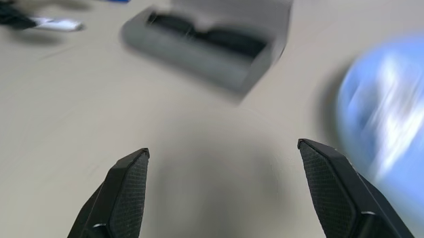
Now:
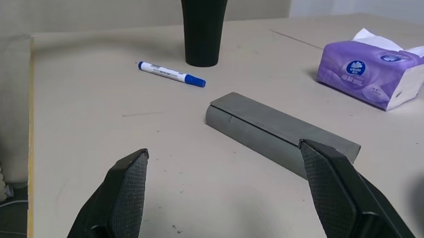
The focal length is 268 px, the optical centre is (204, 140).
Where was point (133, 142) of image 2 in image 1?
[52, 87]
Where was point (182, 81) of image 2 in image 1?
[105, 0]
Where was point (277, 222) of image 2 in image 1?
[183, 147]
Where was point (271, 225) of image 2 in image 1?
[176, 151]
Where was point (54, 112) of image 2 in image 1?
out of view
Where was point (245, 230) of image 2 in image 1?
[151, 160]
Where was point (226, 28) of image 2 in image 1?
out of view
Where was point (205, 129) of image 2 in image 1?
[124, 58]
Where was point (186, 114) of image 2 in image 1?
[106, 43]
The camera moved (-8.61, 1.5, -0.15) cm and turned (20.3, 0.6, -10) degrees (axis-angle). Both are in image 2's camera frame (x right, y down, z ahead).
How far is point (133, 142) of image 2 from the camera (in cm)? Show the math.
Same point in image 1: (52, 87)
Lens distortion: small
Without the rotation = (52, 87) rotated by (-20.3, -0.6, 10) degrees = (55, 157)
Shift in x = 55 - 133 = -78 px
Pixels from centre = 55 - 204 = -149 px
Depth = (focal length * move right - pixels from centre * move ahead) / shift = (268 * (-8.61) - (-149) * (-0.15)) / (-78) = (-2307.48 - 22.35) / (-78) = -2329.83 / (-78) = 29.9 cm
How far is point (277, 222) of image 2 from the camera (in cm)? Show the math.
Same point in image 1: (183, 147)
Lens distortion: small
Without the rotation = (183, 147) rotated by (-20.3, -0.6, 10) degrees = (169, 242)
Shift in x = 169 - 277 = -108 px
Pixels from centre = 169 - 204 = -35 px
Depth = (focal length * move right - pixels from centre * move ahead) / shift = (268 * (-8.61) - (-35) * (-0.15)) / (-108) = (-2307.48 - 5.25) / (-108) = -2312.73 / (-108) = 21.4 cm
